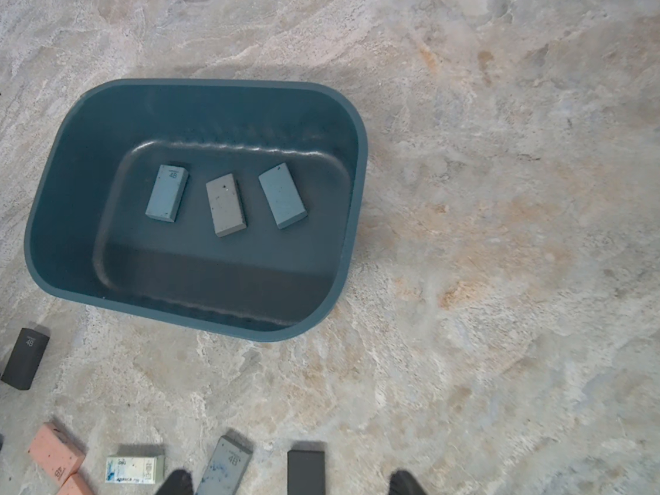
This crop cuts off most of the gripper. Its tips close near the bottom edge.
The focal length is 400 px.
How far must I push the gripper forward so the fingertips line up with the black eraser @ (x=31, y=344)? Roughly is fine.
21 cm in the pointing direction.
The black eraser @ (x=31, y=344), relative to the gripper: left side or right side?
The black eraser @ (x=31, y=344)? left.
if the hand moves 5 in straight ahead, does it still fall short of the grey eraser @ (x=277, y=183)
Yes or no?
Yes
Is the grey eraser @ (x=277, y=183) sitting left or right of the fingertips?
Left!
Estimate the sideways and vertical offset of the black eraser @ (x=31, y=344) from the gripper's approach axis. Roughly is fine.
Move the gripper 23 cm left and 12 cm down.
